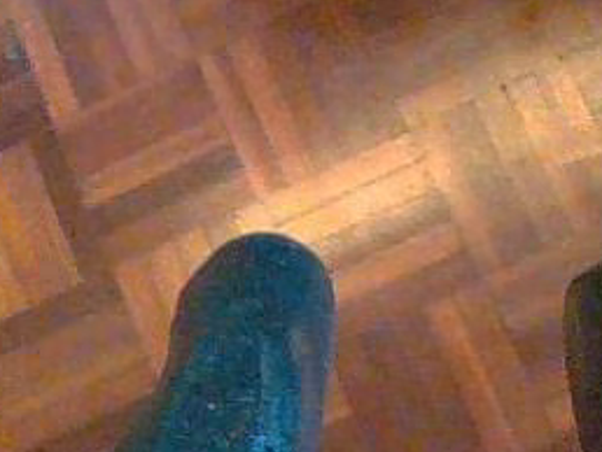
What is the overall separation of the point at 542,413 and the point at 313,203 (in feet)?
0.73

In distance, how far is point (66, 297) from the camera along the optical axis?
73.1 centimetres

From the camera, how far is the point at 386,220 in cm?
68.6

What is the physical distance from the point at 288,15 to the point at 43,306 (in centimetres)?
29.0

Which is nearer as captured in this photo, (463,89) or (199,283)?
(199,283)

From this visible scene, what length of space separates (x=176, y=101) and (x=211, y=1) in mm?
82

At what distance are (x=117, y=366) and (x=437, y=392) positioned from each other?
0.784 feet

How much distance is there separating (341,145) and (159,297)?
177 millimetres

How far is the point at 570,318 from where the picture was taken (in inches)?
4.22

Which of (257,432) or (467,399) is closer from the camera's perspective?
(257,432)

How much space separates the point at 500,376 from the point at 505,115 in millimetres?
188

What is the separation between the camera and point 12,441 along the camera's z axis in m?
0.73

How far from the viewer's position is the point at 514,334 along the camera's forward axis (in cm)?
65.8

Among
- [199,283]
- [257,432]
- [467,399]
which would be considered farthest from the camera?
[467,399]

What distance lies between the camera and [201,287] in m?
0.09

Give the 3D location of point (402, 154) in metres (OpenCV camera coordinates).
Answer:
(0.074, -0.052, 0.689)

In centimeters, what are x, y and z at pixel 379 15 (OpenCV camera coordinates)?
(5.8, -15.8, 70.5)

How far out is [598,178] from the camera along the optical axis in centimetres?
65.8

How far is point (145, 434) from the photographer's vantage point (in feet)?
0.22

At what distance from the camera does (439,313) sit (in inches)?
26.38

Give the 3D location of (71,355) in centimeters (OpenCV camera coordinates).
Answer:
(-17.3, 9.8, 72.4)

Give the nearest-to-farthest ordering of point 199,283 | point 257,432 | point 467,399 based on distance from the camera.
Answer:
point 257,432
point 199,283
point 467,399

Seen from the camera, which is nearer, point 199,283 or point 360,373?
point 199,283
